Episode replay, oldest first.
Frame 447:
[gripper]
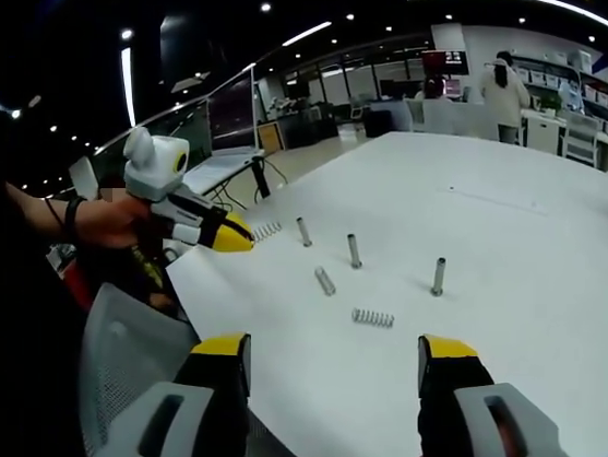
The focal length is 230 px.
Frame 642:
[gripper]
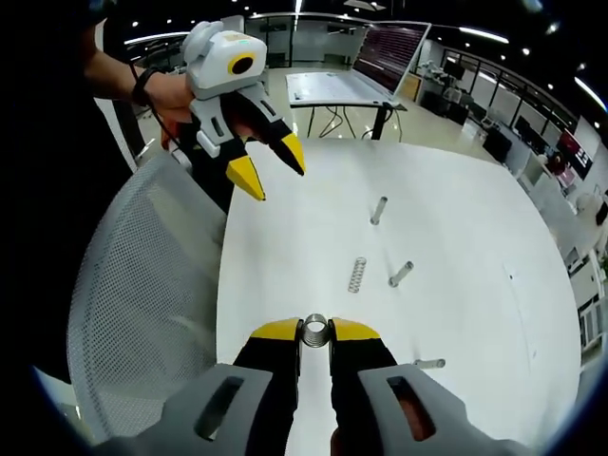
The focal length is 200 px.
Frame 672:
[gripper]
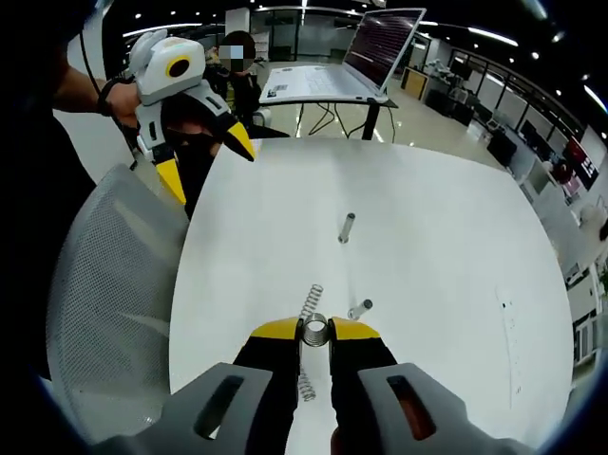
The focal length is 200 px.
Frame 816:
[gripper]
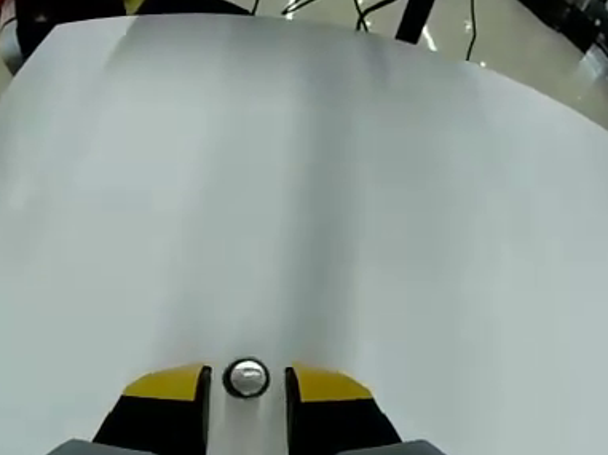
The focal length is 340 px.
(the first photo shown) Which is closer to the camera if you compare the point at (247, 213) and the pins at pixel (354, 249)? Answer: The pins at pixel (354, 249), I think.
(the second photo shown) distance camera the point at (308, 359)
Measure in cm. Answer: Roughly 21 centimetres.
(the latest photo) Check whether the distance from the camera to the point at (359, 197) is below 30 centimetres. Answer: Yes.
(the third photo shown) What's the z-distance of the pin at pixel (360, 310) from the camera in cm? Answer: Depth: 21 centimetres.
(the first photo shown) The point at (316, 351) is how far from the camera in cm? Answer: About 25 centimetres from the camera.
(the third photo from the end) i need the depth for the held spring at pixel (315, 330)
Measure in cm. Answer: About 11 centimetres from the camera.
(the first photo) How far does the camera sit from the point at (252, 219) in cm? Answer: Somewhere near 61 centimetres.
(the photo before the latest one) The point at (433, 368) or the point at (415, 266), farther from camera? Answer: The farther one is the point at (415, 266).
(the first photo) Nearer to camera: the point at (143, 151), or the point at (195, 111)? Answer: That's the point at (143, 151).
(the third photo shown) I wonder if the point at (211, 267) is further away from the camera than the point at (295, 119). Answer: No.
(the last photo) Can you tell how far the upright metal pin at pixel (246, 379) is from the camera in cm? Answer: 10 centimetres, roughly.
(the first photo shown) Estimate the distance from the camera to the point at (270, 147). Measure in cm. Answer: 512 centimetres from the camera.
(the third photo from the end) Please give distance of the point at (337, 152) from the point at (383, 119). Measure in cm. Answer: 30 centimetres
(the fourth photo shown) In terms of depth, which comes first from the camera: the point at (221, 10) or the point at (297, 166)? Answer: The point at (297, 166), I think.
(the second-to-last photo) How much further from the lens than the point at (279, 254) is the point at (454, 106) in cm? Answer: My estimate is 271 centimetres.
